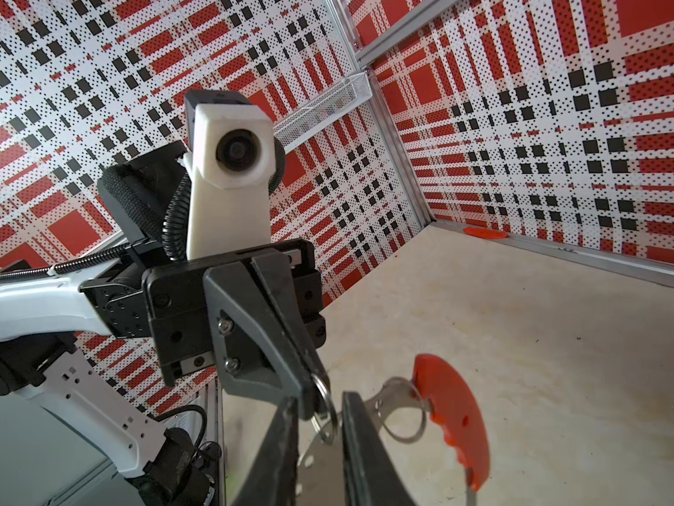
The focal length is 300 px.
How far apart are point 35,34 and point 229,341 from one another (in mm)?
768

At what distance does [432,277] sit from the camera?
2.256ft

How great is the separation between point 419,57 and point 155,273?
0.666 m

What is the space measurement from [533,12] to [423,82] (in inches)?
9.65

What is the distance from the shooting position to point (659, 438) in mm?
322

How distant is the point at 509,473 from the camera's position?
1.161 ft

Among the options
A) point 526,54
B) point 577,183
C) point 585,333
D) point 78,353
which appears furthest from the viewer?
point 577,183

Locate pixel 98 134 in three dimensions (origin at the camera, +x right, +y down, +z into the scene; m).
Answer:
(-0.506, -0.234, 0.590)

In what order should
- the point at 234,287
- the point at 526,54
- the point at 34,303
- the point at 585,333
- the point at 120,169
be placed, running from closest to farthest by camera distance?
the point at 234,287 → the point at 120,169 → the point at 34,303 → the point at 585,333 → the point at 526,54

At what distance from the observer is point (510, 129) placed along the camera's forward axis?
0.561 metres

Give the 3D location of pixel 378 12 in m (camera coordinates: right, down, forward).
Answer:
(0.088, -0.481, 0.634)

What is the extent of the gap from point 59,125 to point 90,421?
0.543 m

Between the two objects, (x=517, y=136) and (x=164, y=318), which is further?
(x=517, y=136)

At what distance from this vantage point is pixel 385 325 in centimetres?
64.1

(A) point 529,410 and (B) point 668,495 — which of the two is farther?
(A) point 529,410

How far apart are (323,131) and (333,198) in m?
0.168

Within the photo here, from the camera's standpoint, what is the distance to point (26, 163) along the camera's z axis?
555 millimetres

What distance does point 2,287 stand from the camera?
28.2cm

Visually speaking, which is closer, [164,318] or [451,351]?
[164,318]

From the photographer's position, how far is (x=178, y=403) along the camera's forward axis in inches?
30.72

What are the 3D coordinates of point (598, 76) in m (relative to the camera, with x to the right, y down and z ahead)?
(0.348, -0.221, 0.414)

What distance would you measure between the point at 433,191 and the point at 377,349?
47.2cm

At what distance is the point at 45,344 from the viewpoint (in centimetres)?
34.9
